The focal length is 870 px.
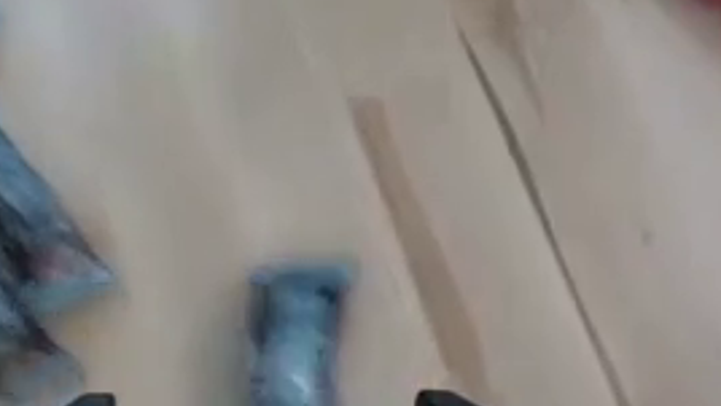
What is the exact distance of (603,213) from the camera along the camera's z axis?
290 mm

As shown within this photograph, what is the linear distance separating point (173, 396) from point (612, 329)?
13.5 cm

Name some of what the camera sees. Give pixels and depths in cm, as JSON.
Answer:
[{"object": "single black-silver wrapped bar", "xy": [289, 388], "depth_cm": 24.8}]

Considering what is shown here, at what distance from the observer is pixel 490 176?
0.292 m

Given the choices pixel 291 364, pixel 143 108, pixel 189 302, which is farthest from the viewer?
pixel 143 108

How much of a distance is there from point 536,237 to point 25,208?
0.162 metres

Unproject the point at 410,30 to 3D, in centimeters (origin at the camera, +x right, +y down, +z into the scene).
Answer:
(1.5, -5.8, 30.9)

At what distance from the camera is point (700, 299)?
28.2cm

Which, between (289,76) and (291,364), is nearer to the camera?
(291,364)

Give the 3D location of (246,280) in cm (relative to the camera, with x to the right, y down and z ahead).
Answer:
(-3.7, 2.5, 27.6)

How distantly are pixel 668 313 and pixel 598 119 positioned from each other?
65mm

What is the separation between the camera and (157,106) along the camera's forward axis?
0.296 metres

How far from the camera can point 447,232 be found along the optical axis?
0.285m

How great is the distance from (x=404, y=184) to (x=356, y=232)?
23mm

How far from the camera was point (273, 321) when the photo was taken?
257 millimetres

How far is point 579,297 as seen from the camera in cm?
28.0

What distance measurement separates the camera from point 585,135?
298mm

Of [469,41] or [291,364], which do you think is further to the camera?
[469,41]
